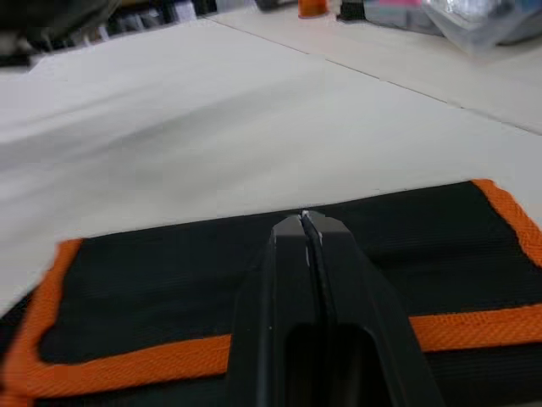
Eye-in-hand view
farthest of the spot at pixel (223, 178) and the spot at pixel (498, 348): spot at pixel (223, 178)
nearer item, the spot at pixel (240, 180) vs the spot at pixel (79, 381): spot at pixel (79, 381)
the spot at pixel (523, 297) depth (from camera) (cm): 9.7
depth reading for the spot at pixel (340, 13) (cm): 43.9
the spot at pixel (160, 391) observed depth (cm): 9.0
